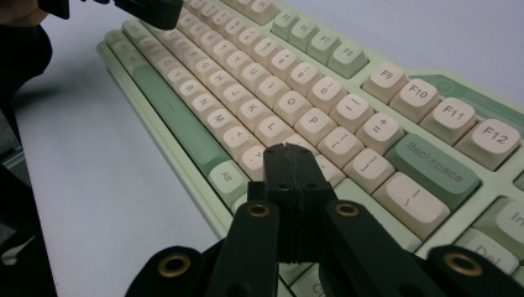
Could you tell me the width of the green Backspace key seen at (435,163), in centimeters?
1.8 centimeters
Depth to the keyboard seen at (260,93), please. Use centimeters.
17.0 centimeters
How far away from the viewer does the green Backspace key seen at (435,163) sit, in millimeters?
119 millimeters
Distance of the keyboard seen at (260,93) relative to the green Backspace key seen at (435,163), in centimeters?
10.3 centimeters
